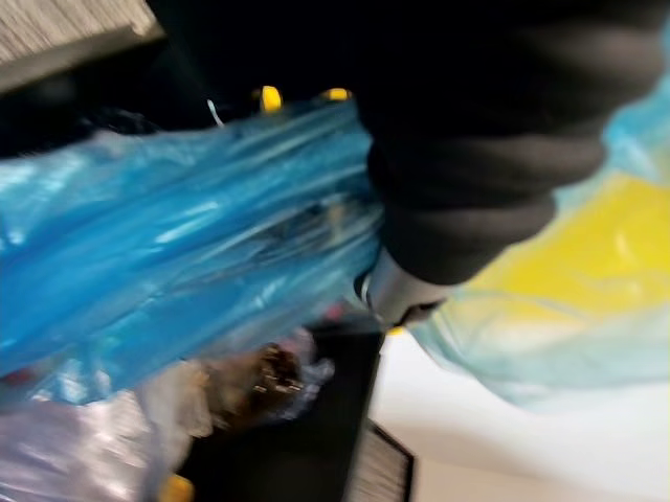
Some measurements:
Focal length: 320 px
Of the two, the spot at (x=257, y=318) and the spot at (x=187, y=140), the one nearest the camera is the spot at (x=187, y=140).
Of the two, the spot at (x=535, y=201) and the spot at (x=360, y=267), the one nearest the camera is the spot at (x=535, y=201).
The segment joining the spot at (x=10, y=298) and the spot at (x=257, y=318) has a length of 6.2 cm.
